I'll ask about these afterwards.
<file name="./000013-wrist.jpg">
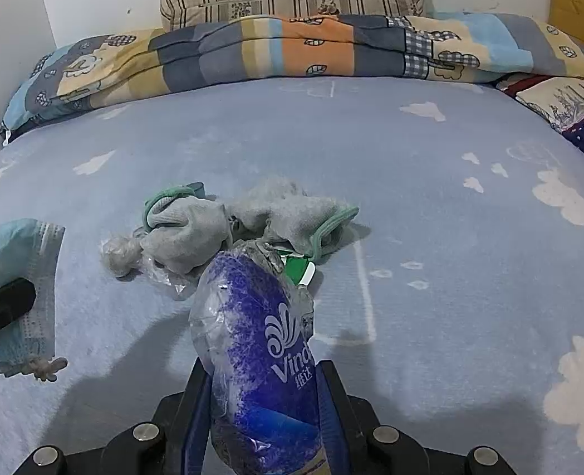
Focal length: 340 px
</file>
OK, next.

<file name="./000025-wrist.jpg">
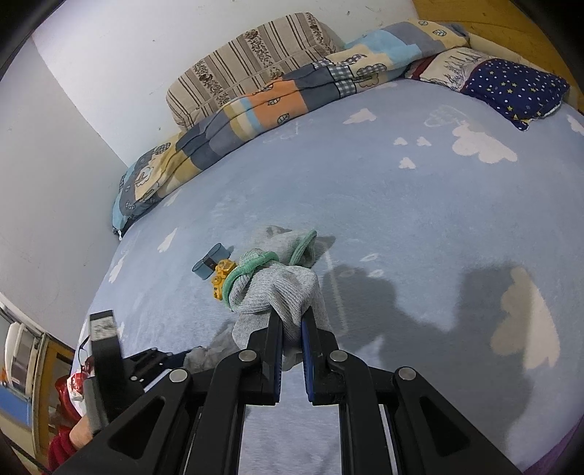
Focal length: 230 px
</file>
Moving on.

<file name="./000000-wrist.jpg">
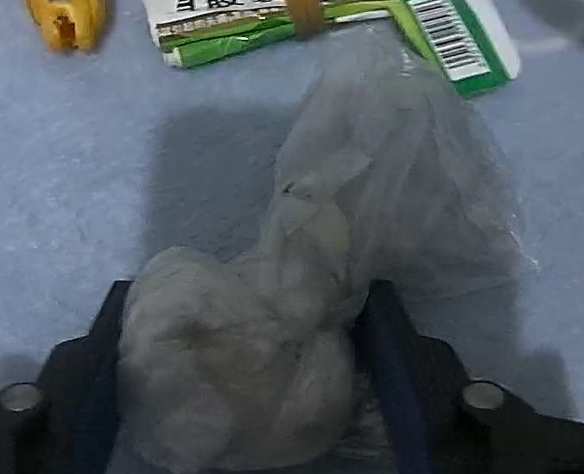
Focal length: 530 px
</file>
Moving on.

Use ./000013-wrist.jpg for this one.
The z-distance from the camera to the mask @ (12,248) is 13.2cm.
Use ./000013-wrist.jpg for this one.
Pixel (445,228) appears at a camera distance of 31.1cm.
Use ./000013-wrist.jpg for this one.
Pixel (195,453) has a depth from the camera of 7.0cm.
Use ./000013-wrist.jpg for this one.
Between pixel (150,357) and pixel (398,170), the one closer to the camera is pixel (150,357).
